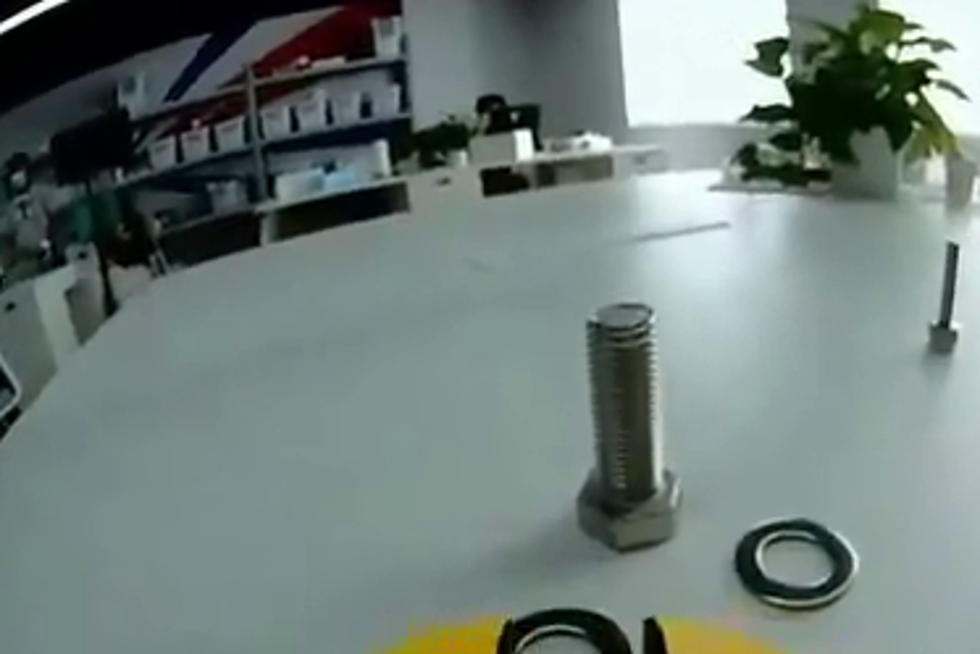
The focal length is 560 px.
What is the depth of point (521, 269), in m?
0.464
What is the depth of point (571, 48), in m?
4.596
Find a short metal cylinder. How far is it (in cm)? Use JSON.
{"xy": [623, 329], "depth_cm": 13.2}
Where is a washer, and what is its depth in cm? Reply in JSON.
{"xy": [781, 531], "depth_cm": 14.7}
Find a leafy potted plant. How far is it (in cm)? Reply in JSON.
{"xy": [857, 111], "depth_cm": 70.6}
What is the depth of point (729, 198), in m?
0.784
